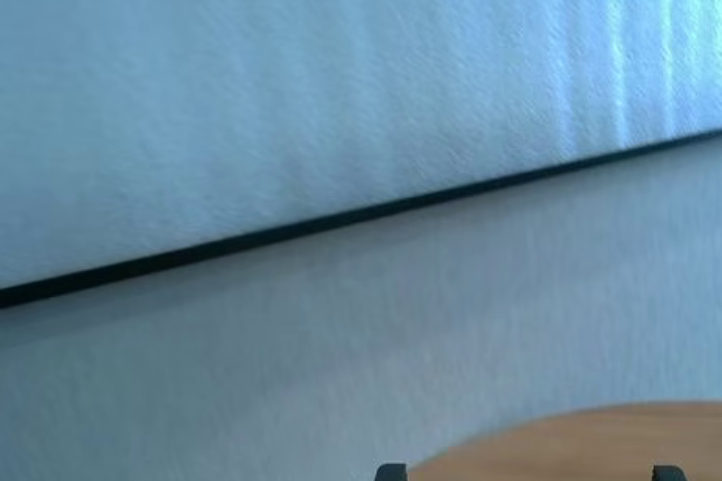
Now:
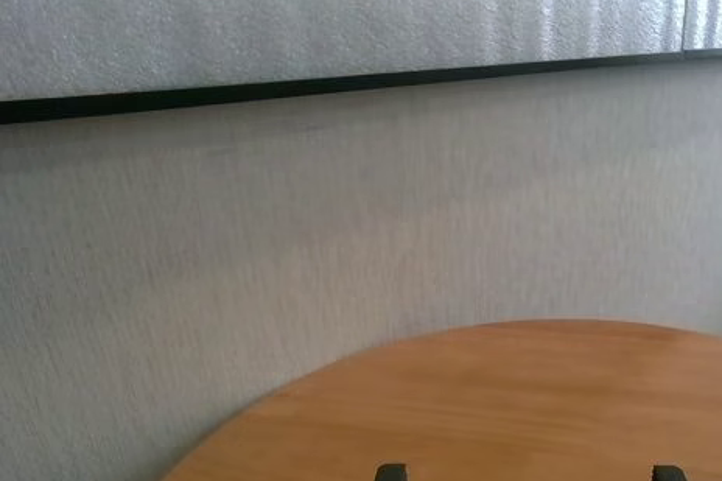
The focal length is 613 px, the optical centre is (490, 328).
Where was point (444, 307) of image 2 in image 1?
[538, 394]
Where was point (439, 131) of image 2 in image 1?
[522, 228]
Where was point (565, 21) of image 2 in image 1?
[639, 109]
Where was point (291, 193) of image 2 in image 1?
[386, 302]
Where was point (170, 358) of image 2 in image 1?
[282, 462]
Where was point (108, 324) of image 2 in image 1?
[228, 435]
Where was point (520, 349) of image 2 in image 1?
[615, 436]
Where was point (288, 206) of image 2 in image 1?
[384, 313]
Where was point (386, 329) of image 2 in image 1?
[482, 420]
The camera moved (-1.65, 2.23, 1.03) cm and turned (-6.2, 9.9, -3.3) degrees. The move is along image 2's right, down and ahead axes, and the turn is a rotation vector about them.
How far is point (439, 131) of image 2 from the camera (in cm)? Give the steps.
In image 1: (522, 228)
Lens distortion: small
With the camera's turn undone = (522, 228) rotated by (6.2, -9.9, 3.3) degrees = (423, 157)
Shift in y = 157 - 131 = 26 px
Pixels from centre = 157 - 328 = -171 px
Depth = (focal length * move down - pixels from centre * move ahead) / shift = (613 * 2.23 - (-171) * 1.03) / 26 = (1366.99 - (-176.13)) / 26 = 1543.12 / 26 = 59.4 cm
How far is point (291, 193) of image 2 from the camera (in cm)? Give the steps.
In image 1: (386, 302)
Lens distortion: small
With the camera's turn undone = (386, 302) rotated by (6.2, -9.9, 3.3) degrees = (274, 223)
Shift in y = 223 - 193 = 30 px
Pixels from centre = 223 - 328 = -105 px
Depth = (focal length * move down - pixels from centre * move ahead) / shift = (613 * 2.23 - (-105) * 1.03) / 30 = (1366.99 - (-108.15)) / 30 = 1475.14 / 30 = 49.2 cm
